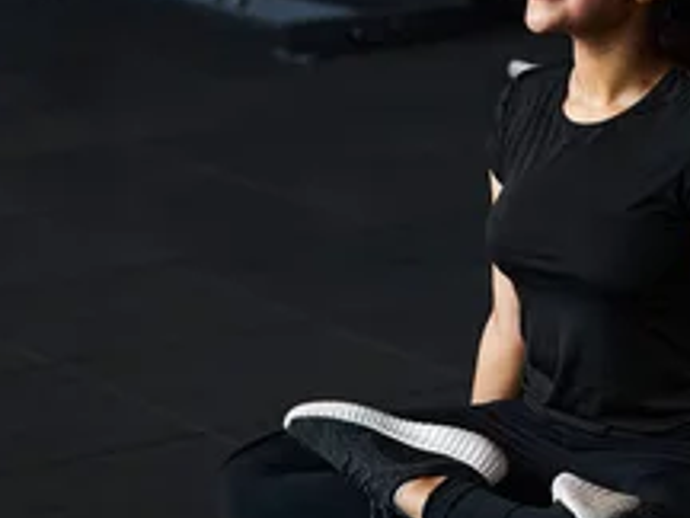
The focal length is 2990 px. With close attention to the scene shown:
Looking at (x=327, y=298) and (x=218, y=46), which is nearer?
(x=327, y=298)

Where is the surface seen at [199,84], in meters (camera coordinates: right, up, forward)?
(-0.28, 0.33, 5.78)

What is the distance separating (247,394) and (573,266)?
884 mm

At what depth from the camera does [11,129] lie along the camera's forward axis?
541 cm

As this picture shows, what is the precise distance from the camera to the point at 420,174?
16.6ft

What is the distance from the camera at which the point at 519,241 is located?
10.2 ft

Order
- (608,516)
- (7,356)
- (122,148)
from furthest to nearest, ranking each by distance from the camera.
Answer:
(122,148)
(7,356)
(608,516)

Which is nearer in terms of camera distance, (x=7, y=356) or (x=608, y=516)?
(x=608, y=516)

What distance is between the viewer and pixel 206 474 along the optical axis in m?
3.56

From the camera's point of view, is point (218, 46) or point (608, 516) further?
point (218, 46)

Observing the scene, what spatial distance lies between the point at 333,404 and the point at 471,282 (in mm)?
1178

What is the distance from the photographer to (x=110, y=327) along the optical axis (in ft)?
13.7

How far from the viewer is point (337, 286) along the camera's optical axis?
4.37 meters

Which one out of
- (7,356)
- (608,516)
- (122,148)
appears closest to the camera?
(608,516)

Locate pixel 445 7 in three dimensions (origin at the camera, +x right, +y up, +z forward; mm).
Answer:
(209, 519, 6231)

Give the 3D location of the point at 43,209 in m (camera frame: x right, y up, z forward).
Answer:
(-0.49, 0.08, 4.86)

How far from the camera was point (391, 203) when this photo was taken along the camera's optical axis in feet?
16.0

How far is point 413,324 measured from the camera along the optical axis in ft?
13.7

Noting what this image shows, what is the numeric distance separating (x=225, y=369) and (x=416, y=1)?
8.78 ft

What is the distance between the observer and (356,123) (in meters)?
5.46

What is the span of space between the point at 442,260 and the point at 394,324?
365 mm

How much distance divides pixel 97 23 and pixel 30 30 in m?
0.15

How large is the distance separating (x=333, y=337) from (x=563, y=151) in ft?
3.47
